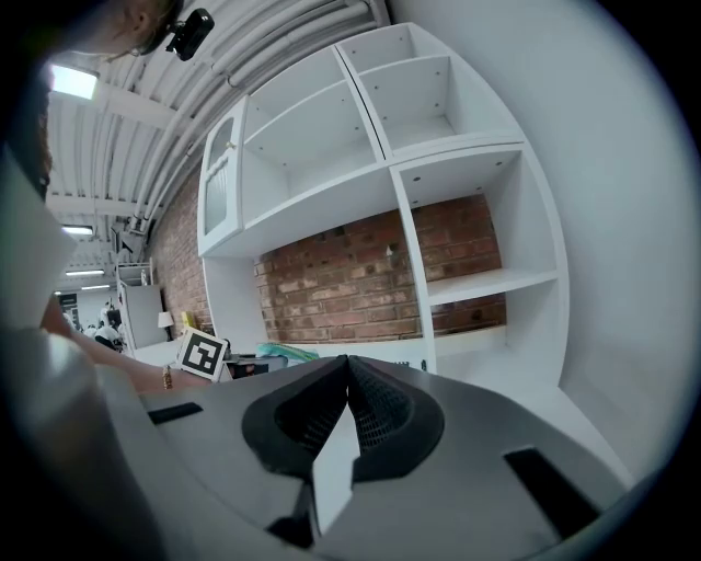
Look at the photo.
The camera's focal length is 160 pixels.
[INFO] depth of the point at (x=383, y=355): 0.524 m
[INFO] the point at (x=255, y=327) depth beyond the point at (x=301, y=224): 0.205 m
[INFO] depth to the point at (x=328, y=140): 0.501 m
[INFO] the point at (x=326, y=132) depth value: 0.459 m
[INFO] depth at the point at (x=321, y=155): 0.569 m
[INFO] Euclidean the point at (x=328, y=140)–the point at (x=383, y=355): 0.787 m
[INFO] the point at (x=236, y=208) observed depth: 0.393 m
